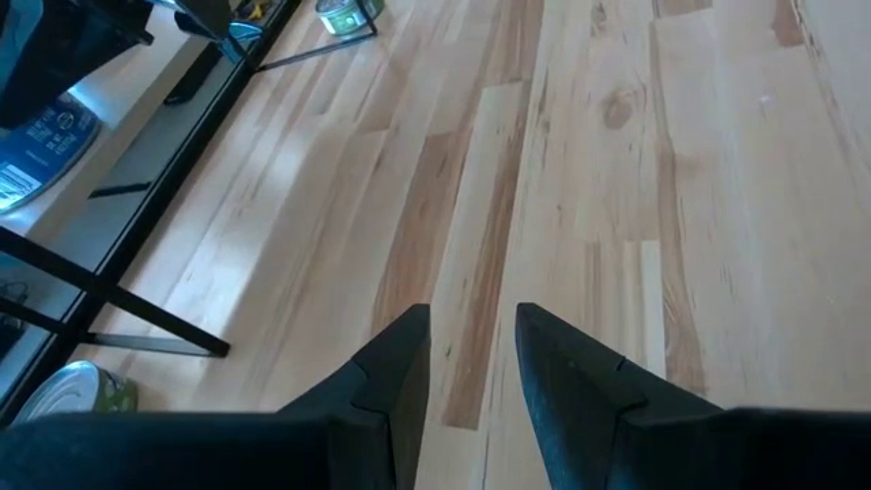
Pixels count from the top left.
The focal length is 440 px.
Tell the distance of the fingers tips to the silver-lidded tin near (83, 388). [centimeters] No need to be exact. 36 cm in a straight line.
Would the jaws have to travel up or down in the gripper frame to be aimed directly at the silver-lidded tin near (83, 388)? Move the gripper down.
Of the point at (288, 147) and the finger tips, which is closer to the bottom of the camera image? The finger tips are nearer the bottom of the camera image than the point at (288, 147).
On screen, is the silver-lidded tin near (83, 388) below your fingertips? Yes.
